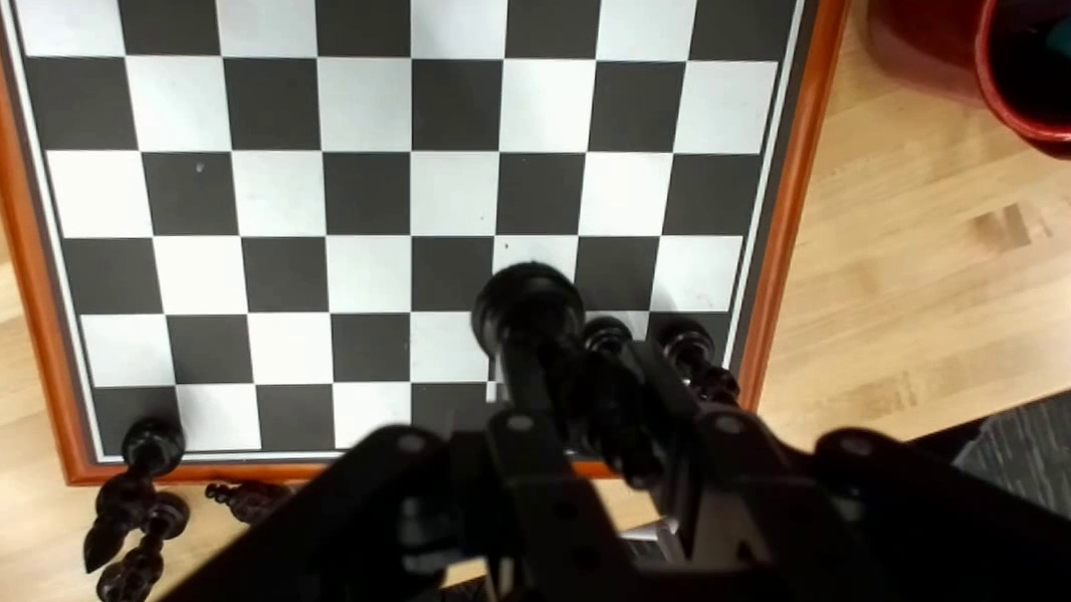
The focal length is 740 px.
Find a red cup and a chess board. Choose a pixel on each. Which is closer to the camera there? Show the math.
Red cup: pixel (927, 25), depth ~ 29.1 cm
Chess board: pixel (370, 194), depth ~ 33.5 cm
Comparison: 29.1 < 33.5
Closer: red cup
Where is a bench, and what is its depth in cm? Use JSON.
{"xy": [892, 312], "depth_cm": 39.3}
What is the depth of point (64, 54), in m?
0.306
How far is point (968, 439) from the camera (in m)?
1.631
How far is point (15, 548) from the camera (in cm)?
43.9
